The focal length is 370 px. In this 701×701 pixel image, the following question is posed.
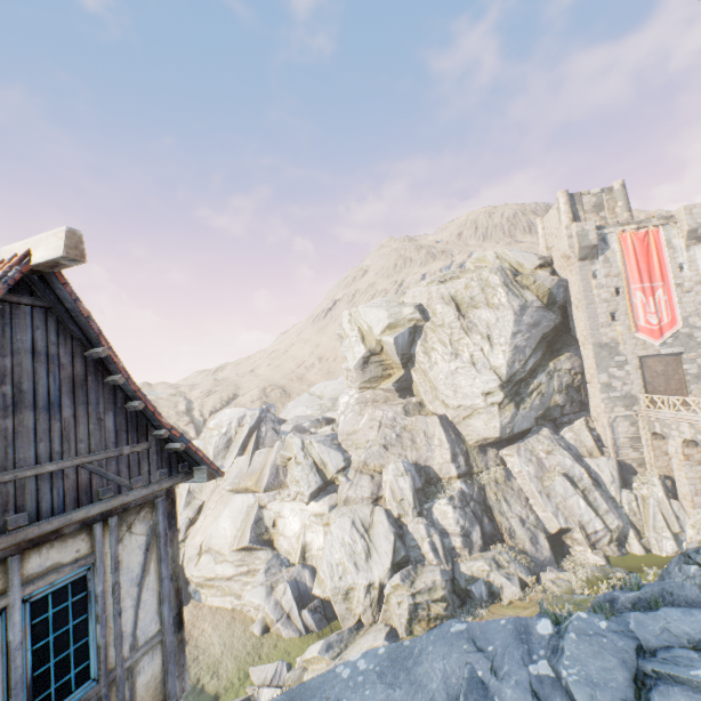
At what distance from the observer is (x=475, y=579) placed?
818 inches

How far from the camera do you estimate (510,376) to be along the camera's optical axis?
28.0 m

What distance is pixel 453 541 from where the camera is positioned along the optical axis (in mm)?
23198

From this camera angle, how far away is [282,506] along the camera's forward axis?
26662 millimetres

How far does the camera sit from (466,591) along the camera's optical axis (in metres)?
20.8

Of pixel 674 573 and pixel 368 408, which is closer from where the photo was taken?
pixel 674 573

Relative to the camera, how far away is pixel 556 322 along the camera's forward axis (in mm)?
29607

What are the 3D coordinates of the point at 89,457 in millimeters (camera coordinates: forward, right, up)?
(4317, -3082, -1266)

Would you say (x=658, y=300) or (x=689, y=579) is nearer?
(x=689, y=579)

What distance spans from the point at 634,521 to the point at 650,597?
2411 centimetres

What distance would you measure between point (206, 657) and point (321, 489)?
11.3 meters

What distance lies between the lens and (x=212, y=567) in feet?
78.7

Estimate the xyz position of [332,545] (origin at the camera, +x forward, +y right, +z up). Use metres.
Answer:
(23.05, -1.10, -12.32)

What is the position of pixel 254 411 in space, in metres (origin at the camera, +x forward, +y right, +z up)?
(34.30, -9.04, -5.76)

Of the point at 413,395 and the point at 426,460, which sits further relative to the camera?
the point at 413,395

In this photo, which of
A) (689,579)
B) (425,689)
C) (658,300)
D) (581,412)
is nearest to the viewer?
(425,689)

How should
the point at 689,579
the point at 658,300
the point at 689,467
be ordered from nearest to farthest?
the point at 689,579, the point at 689,467, the point at 658,300

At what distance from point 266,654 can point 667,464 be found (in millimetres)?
28863

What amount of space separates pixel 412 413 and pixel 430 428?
2378mm

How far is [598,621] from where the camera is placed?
5.40m

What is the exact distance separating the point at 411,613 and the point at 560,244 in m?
28.5

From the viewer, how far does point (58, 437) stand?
13.3ft

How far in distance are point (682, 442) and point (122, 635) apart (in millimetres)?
30419
